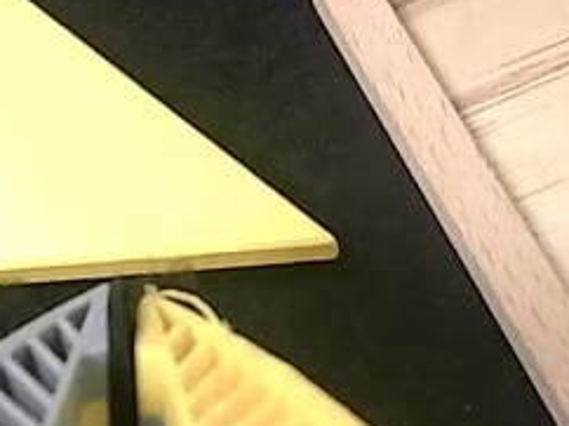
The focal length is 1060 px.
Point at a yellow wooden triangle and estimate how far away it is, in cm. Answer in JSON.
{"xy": [71, 165], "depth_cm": 18.2}
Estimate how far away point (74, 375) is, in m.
0.112
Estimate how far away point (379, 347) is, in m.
0.165
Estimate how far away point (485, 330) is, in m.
0.163
